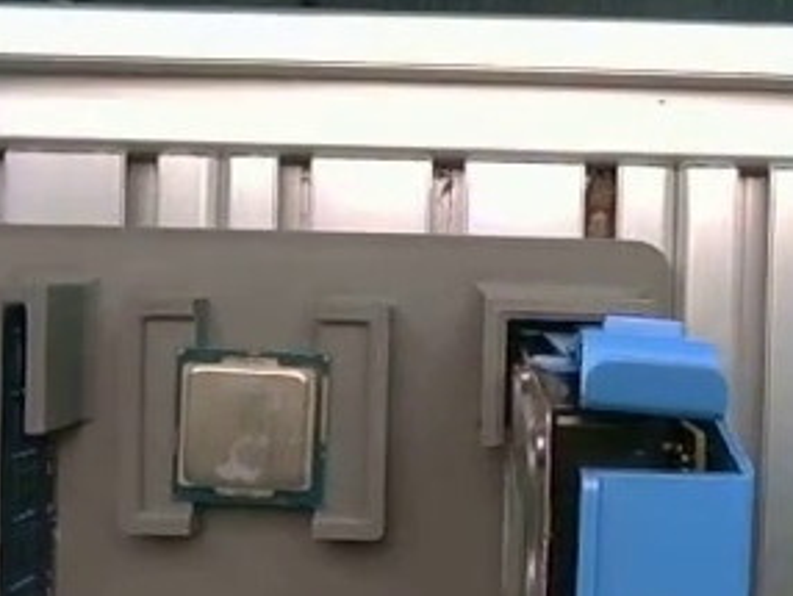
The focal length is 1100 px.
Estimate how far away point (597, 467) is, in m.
0.13
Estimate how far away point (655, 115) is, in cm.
28.9
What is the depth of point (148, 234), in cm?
27.8
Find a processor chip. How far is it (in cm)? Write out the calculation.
Pixel: (250, 444)
Edges: (249, 502), (253, 352)
Size in pixels = √((253 - 249)² + (502 - 352)²) = 150 px
Real size ≈ 3.7 cm
Depth = focal length · real size / size in pixels = 1100 · 3.7 / 150 = 27.1 cm
